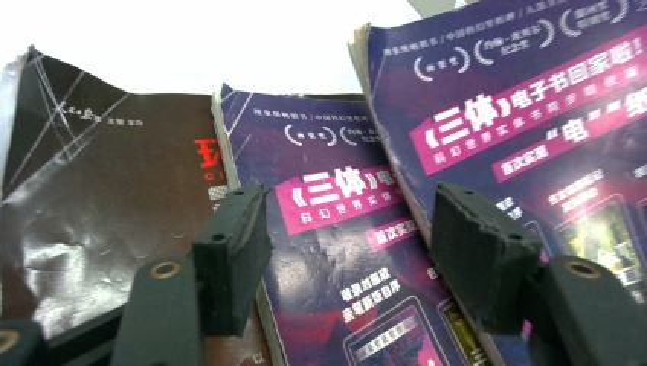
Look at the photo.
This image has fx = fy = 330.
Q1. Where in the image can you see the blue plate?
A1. blue plate not visible

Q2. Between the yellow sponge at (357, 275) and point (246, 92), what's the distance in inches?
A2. no yellow sponge visible

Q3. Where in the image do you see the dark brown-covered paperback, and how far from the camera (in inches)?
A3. (99, 189), 5 inches

